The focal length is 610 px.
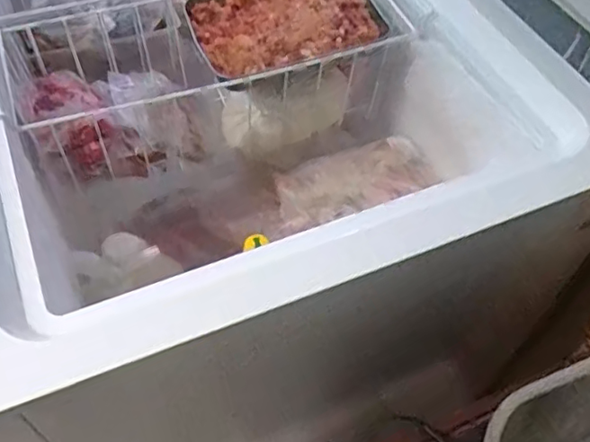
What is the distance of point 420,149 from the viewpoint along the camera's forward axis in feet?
3.05

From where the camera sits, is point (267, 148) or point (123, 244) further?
point (267, 148)

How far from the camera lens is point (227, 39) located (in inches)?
31.73

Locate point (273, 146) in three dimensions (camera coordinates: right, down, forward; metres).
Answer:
(-0.031, -0.110, 0.891)

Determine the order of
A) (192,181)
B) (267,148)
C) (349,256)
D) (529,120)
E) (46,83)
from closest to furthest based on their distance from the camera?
1. (349,256)
2. (529,120)
3. (46,83)
4. (267,148)
5. (192,181)

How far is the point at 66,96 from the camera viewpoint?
31.84 inches

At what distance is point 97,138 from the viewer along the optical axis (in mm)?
801

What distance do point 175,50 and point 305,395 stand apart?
0.57m

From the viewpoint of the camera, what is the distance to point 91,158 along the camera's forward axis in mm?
833

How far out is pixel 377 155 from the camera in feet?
2.92

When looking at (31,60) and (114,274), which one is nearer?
(114,274)

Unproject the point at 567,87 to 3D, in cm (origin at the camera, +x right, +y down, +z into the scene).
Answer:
(31.6, -15.5, 70.5)

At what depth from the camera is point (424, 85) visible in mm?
864

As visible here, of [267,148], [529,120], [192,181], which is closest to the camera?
[529,120]

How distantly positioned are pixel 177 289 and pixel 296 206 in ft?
1.20

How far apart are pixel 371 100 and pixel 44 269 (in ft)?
1.76

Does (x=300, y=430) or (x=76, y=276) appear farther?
(x=300, y=430)

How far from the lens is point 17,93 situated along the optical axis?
31.08 inches

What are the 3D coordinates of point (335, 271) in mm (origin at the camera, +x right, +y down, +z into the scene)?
(35, 44, 530)

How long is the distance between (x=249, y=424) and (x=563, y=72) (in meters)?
0.58

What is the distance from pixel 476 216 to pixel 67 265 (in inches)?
18.62

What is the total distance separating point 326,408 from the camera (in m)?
0.84

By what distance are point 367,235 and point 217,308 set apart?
0.15 m
